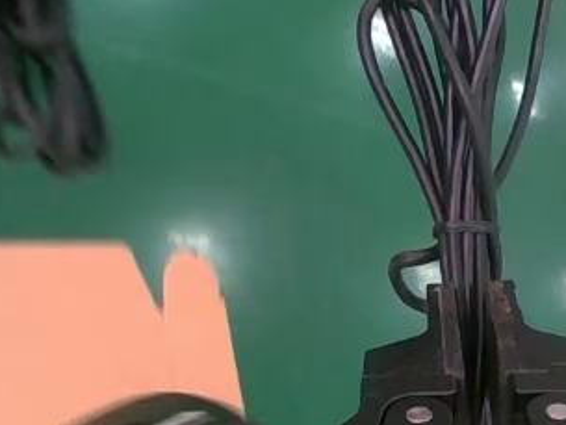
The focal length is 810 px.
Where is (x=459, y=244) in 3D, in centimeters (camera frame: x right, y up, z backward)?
(3.2, -0.6, -14.3)

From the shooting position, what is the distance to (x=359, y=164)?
3.050ft

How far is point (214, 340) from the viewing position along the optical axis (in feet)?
1.918

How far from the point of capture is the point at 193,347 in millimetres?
575

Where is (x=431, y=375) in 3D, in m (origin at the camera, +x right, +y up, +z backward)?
(0.023, -0.025, -0.123)

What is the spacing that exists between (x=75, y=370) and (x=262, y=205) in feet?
1.041

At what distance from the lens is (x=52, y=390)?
1.684 feet

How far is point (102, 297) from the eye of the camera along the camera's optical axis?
21.72 inches

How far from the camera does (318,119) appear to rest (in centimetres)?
91.4

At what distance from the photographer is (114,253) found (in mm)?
566

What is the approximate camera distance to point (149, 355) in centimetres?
55.7

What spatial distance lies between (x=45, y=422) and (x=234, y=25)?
500 mm

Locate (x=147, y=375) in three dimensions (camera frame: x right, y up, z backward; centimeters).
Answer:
(-8.8, -10.9, -55.1)

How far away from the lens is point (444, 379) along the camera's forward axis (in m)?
0.121
